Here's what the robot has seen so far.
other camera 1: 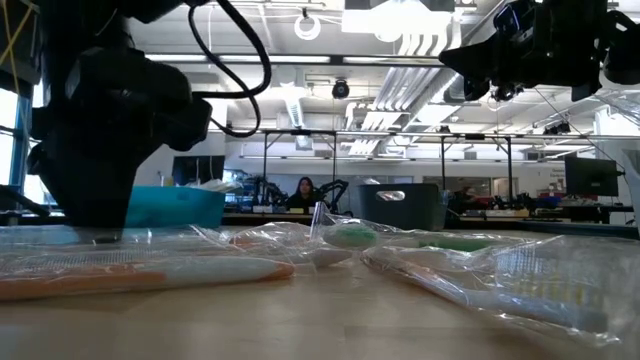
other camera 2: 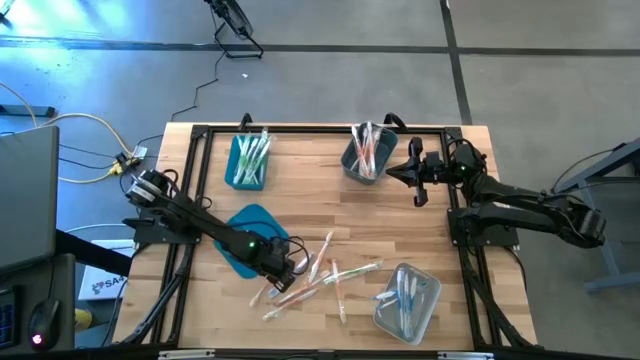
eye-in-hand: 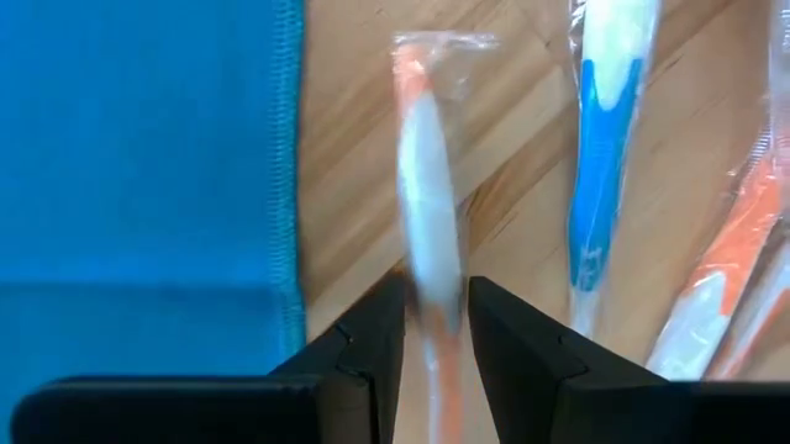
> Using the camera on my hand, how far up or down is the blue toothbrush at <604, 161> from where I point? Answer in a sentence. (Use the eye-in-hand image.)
The blue toothbrush at <604, 161> is 1.4 inches up.
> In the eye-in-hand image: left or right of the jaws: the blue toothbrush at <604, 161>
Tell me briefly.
Right, I think.
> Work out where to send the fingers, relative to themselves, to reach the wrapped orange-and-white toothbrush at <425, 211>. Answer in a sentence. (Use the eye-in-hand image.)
0.1 inches left, 1.0 inches up and 0.2 inches back to get there.
